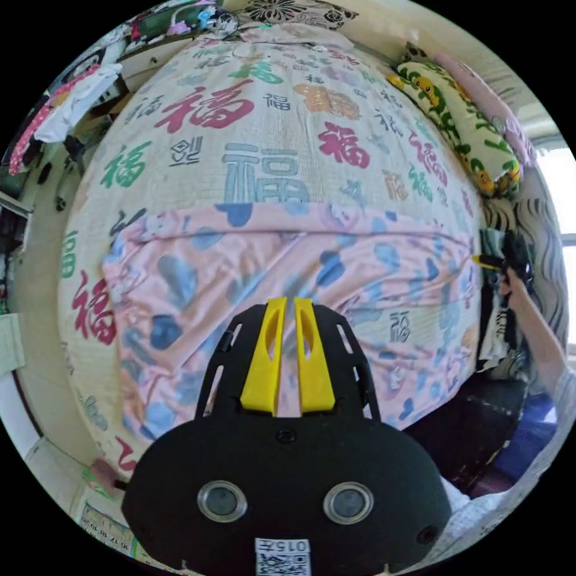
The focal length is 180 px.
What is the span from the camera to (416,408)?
30.6 cm

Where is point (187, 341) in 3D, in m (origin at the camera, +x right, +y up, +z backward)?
(-0.122, -0.064, -0.191)

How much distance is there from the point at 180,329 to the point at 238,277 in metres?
0.10

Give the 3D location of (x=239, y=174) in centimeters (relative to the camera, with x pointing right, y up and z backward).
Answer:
(-6.8, 15.8, -21.6)

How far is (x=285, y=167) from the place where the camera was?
23.6 cm

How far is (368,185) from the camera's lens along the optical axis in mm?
273

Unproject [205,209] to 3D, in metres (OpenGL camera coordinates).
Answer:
(-0.105, 0.101, -0.203)

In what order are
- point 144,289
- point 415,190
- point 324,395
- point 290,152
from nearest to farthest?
point 324,395 < point 144,289 < point 290,152 < point 415,190

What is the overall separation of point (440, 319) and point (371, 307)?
236 mm

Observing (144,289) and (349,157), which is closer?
(144,289)

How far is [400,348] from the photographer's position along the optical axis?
0.921ft

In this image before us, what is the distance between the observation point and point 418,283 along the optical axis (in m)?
0.29

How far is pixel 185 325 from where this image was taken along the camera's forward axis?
0.19 metres

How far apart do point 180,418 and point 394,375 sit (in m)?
0.37

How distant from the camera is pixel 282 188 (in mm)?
234

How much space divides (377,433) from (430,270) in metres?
0.39

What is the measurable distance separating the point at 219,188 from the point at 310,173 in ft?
0.46

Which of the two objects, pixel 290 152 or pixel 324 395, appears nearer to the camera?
pixel 324 395

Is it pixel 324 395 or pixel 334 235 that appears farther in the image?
pixel 334 235

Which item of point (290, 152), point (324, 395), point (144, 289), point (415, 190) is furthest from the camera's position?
point (415, 190)

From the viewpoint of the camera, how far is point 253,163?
0.22 m

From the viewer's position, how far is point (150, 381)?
179 millimetres
